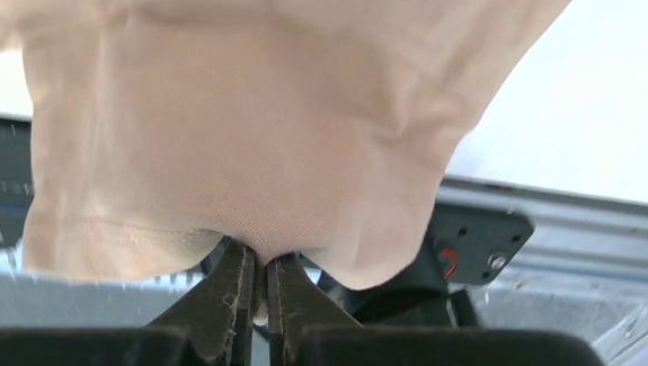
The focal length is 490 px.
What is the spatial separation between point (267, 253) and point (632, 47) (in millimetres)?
239

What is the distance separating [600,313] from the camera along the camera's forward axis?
0.442m

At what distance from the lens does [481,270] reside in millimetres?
360

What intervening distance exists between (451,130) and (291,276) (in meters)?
0.193

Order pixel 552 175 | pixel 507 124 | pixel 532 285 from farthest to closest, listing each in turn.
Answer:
1. pixel 532 285
2. pixel 552 175
3. pixel 507 124

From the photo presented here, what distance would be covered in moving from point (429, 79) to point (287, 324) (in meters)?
0.201

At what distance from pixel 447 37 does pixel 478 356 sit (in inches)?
9.07

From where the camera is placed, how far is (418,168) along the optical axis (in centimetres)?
26.9

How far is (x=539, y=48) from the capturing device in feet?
0.850

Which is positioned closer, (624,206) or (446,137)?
(446,137)

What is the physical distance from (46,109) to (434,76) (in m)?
0.195

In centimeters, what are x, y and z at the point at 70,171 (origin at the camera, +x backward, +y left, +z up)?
(-23.5, 12.9, 0.6)

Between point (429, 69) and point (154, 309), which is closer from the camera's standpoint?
point (429, 69)

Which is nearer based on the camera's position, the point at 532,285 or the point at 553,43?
the point at 553,43

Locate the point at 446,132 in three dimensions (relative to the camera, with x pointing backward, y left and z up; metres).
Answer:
(-0.275, -0.066, 0.027)

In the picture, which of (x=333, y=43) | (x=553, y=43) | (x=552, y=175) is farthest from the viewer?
(x=552, y=175)

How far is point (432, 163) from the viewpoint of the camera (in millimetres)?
276

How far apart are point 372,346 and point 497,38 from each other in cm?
24.3

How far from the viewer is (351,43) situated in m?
0.235

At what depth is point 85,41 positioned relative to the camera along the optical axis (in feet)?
0.714

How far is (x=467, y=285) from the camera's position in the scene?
14.54 inches

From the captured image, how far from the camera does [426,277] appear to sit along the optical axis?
11.37 inches

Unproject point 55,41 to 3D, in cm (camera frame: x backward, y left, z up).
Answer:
(-21.7, 12.6, 6.7)
